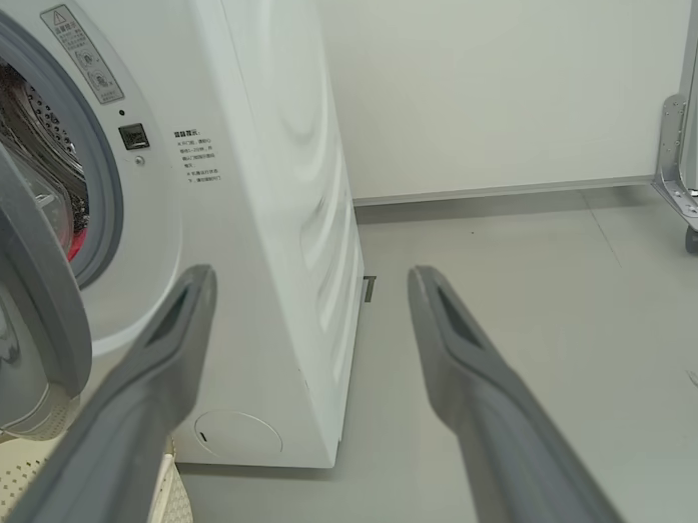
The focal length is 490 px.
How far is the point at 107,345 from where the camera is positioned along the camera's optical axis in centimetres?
50.6

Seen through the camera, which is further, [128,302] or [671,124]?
[671,124]

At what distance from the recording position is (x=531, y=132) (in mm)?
957

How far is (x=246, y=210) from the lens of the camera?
407 millimetres

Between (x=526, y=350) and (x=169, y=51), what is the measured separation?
63.9 centimetres

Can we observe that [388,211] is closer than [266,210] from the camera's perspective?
No

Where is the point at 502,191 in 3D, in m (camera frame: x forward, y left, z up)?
(1.031, -0.302, 0.140)

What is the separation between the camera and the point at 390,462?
0.625 m

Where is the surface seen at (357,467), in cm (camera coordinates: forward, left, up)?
(62.5, -0.9, -26.2)

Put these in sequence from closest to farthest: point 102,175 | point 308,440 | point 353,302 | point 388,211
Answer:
point 102,175 → point 308,440 → point 353,302 → point 388,211

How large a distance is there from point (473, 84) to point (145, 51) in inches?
27.32

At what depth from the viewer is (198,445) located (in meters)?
0.594

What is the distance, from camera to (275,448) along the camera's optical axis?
1.916 feet

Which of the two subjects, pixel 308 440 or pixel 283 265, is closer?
pixel 283 265

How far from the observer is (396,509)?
57.2 cm

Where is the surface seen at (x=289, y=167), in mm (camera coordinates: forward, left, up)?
(507, 62, 97)

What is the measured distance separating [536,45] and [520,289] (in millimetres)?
412

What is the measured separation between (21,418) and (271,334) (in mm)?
228

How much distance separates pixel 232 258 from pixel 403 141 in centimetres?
62.5

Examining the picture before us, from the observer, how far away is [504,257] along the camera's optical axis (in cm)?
97.5

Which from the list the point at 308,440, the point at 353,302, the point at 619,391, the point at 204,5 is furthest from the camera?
the point at 353,302

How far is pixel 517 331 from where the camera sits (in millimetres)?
800

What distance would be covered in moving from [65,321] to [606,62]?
3.035 feet
